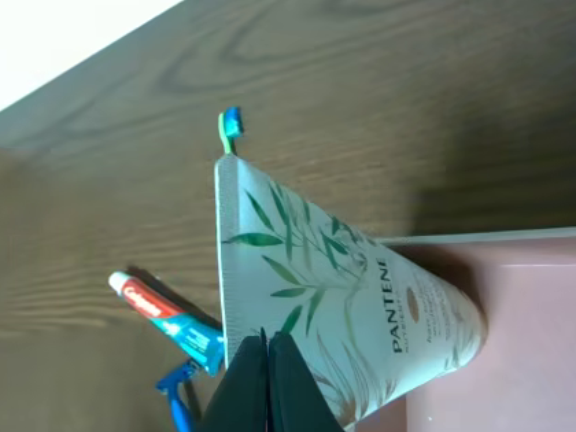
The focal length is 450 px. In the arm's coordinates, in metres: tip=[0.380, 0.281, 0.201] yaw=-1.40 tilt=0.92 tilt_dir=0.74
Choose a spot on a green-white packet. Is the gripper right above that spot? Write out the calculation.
Green-white packet: pixel (384, 325)
Going straight down, the gripper lands at: (327, 365)
Offset right in the image ≈ 0.006 m
Offset up in the image ≈ 0.011 m
Image right, in the arm's axes = (cos(yaw), sin(yaw)) = (cos(-1.40), sin(-1.40)) = (0.170, -0.985)
Image up, in the arm's axes = (-sin(yaw), cos(yaw)) = (0.985, 0.170)
Move = offset right × image right + offset up × image up = 0.006 × (0.170, -0.985) + 0.011 × (0.985, 0.170) = (0.012, -0.004) m
Goal = tip + move = (0.380, 0.281) + (0.012, -0.004) = (0.392, 0.277) m
Length of the move = √(0.012² + (-0.004)²) = 0.013 m
Lined up (within 0.02 m)? 0.013 < 0.02, so yes
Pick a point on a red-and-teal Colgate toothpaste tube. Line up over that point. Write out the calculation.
Red-and-teal Colgate toothpaste tube: pixel (195, 336)
Going straight down, the gripper lands at: (327, 365)
Offset right in the image ≈ -0.202 m
Offset up in the image ≈ 0.011 m
Image right, in the arm's axes = (cos(yaw), sin(yaw)) = (cos(-1.40), sin(-1.40)) = (0.170, -0.985)
Image up, in the arm's axes = (-sin(yaw), cos(yaw)) = (0.985, 0.170)
Move = offset right × image right + offset up × image up = -0.202 × (0.170, -0.985) + 0.011 × (0.985, 0.170) = (-0.024, 0.201) m
Goal = tip + move = (0.380, 0.281) + (-0.024, 0.201) = (0.356, 0.482) m
Length of the move = √((-0.024)² + 0.201²) = 0.202 m
Lined up to begin with (within 0.02 m)? 0.202 ≥ 0.02, so no
